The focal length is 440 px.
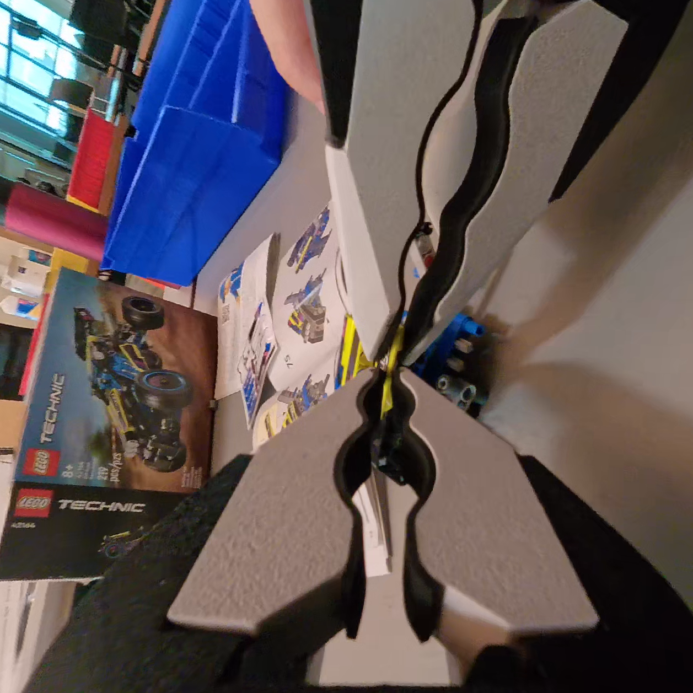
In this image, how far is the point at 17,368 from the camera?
2.559 meters

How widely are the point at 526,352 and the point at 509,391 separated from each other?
0.055 feet

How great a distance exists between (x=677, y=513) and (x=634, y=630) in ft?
0.259

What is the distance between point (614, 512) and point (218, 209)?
1.606 feet

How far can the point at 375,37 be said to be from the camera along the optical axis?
106 mm

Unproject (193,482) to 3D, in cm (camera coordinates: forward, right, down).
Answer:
(40.1, -13.8, 12.8)

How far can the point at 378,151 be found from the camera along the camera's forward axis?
0.116m

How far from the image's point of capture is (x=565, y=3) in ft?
0.379

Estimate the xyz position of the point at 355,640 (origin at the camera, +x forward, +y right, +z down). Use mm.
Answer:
(199, 4, 147)

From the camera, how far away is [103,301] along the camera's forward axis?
1.418ft

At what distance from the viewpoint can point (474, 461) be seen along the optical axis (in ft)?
0.296

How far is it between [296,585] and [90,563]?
35.7cm

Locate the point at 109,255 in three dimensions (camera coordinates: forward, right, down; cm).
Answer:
(58.1, -27.8, -9.6)

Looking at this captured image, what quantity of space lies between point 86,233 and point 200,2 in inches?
11.51

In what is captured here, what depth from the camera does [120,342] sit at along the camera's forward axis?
1.388ft

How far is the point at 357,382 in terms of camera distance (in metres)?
0.123

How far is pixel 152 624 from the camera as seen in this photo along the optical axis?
0.198 feet
